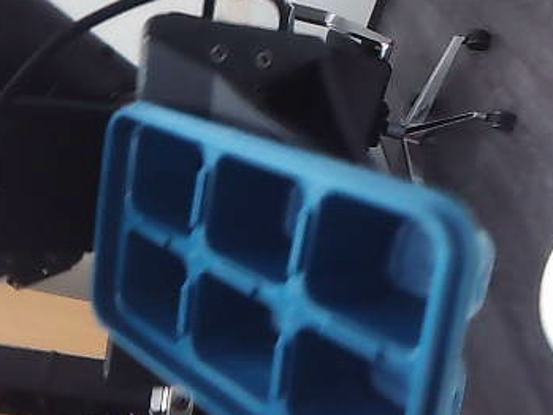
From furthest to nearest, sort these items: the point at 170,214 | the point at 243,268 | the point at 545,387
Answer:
the point at 545,387 → the point at 170,214 → the point at 243,268

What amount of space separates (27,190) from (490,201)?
198.5 centimetres

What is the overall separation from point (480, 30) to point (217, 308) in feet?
7.798

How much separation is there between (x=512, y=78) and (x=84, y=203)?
2061mm

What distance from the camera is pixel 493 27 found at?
2.324m

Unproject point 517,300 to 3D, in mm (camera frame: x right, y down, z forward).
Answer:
(602, 231, 1852)

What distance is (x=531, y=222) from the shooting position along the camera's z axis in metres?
1.869

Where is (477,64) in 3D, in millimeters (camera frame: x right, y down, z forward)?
(655, -469, 2373)

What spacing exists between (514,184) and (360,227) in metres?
1.932

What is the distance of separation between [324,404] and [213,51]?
111 millimetres

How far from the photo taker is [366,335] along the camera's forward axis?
0.478 ft

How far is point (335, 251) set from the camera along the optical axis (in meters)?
0.161

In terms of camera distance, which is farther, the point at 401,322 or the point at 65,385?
the point at 65,385

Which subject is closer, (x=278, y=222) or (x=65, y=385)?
(x=278, y=222)

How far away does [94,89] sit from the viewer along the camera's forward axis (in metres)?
0.242

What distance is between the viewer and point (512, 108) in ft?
6.842

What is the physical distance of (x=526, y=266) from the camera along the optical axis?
184.7cm

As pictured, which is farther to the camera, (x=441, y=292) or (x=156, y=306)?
(x=156, y=306)

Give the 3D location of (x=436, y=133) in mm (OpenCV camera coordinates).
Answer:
(558, -258, 2537)

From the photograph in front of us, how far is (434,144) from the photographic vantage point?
2.553m

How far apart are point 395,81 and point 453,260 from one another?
3063mm

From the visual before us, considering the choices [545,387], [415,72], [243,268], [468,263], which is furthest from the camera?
[415,72]

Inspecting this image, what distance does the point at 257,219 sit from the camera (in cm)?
18.9
